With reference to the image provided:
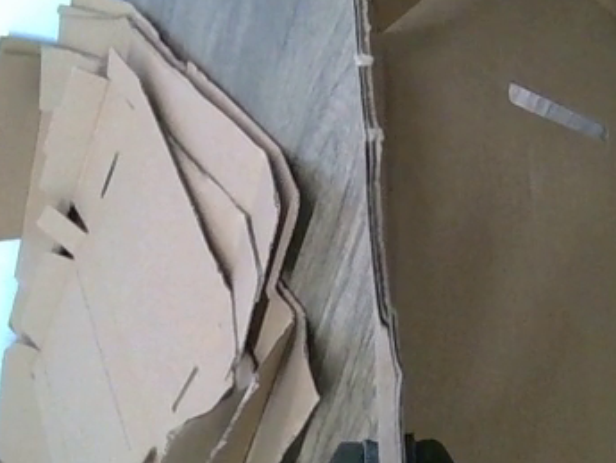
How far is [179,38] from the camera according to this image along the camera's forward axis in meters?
0.49

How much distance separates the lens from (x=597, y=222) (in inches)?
6.26

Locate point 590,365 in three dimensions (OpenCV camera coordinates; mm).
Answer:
(64, 30, 152)

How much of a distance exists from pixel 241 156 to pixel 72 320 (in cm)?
29.5

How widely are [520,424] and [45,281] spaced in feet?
1.90

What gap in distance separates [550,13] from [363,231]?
0.18 meters

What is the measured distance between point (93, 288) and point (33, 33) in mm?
216

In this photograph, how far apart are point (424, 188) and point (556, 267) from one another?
4.7cm

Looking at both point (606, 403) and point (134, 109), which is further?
point (134, 109)

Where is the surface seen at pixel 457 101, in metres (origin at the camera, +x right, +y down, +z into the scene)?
(0.027, -0.024, 0.126)

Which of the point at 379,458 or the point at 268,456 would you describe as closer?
the point at 379,458

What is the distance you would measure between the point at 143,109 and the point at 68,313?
219 mm

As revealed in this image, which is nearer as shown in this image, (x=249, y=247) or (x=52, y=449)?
(x=249, y=247)

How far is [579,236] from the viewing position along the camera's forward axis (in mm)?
153

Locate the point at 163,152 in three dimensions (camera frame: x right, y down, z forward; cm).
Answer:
(-9.3, -5.1, 46.8)

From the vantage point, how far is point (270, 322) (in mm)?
372

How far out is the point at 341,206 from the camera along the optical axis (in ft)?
1.09

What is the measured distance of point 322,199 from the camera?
34.8cm

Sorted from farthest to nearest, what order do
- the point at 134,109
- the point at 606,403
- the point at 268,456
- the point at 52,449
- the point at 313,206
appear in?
1. the point at 52,449
2. the point at 134,109
3. the point at 313,206
4. the point at 268,456
5. the point at 606,403

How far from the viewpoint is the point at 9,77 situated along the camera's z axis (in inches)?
23.24

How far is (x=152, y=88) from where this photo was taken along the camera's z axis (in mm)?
497

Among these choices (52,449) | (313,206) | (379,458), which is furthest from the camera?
(52,449)

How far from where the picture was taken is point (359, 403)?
0.32 metres
